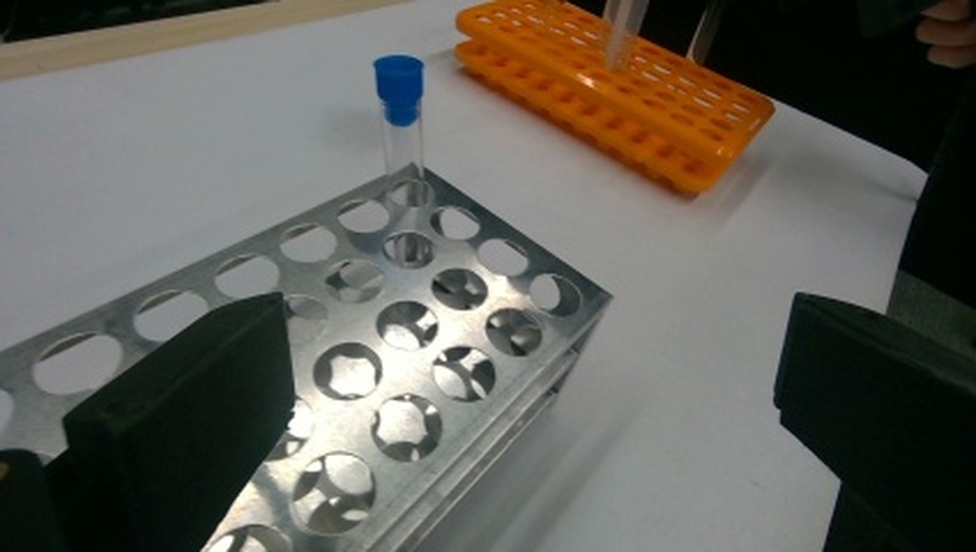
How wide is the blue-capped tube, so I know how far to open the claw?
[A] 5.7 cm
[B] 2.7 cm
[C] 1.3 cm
[C] 1.3 cm
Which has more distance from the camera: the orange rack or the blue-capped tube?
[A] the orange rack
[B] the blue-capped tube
[A] the orange rack
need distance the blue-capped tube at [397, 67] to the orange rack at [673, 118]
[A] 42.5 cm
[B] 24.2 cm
[B] 24.2 cm
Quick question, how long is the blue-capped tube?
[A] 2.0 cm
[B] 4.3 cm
[B] 4.3 cm
